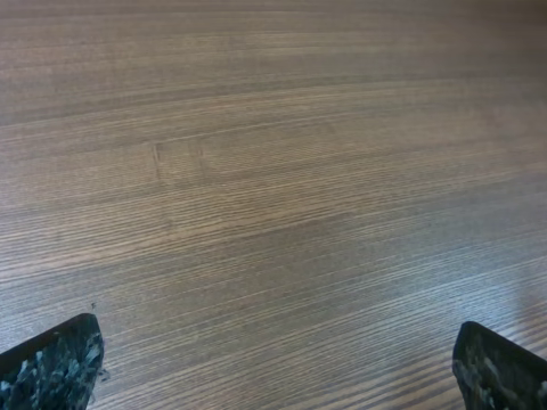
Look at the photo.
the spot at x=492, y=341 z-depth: 0.08 metres.
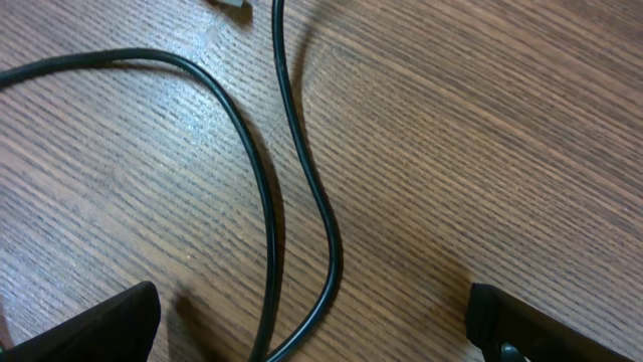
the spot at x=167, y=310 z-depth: 0.10 metres.
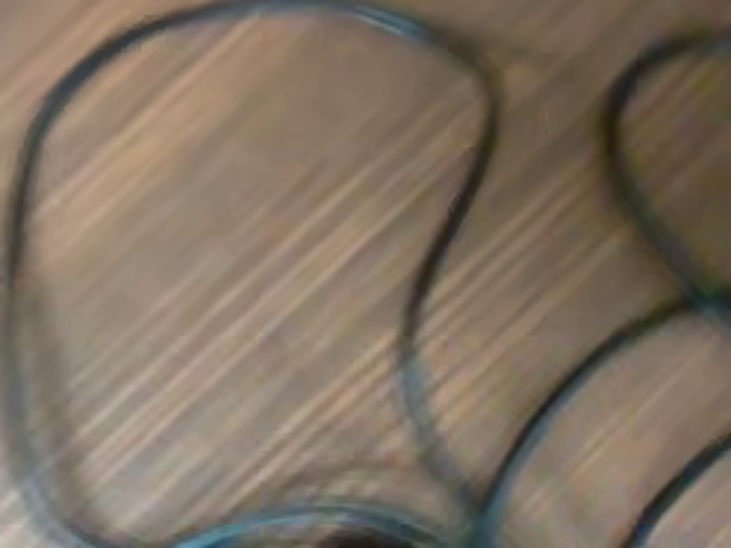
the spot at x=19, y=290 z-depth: 0.22 metres.
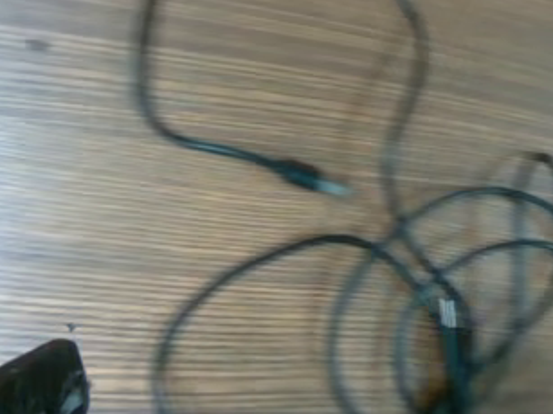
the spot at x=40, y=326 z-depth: 0.23 metres.
